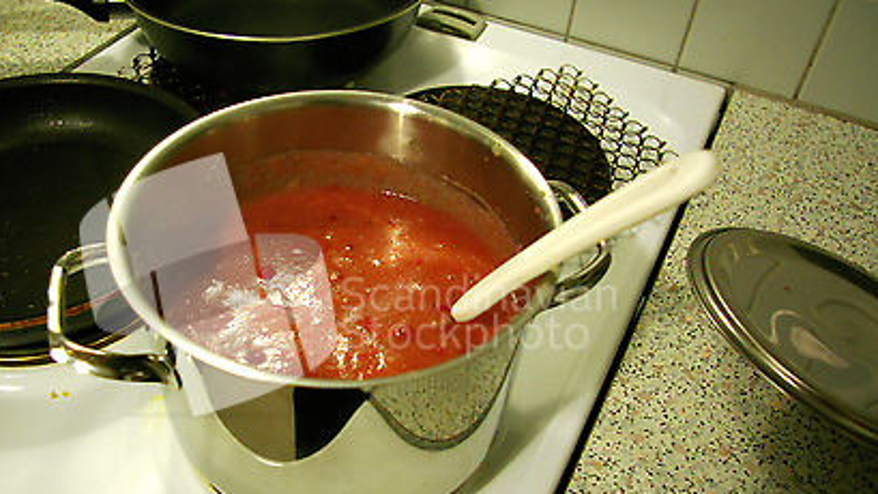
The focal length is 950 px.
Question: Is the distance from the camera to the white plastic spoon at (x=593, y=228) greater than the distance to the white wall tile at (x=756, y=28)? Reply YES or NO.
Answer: NO

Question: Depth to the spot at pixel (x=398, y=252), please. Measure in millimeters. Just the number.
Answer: 588

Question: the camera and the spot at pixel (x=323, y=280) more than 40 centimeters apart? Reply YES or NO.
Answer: YES

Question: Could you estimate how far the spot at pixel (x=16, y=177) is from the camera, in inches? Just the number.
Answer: 27.9

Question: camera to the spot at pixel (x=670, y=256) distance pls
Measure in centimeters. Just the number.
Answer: 66.6

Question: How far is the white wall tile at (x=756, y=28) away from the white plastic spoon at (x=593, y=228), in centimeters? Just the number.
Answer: 45.3

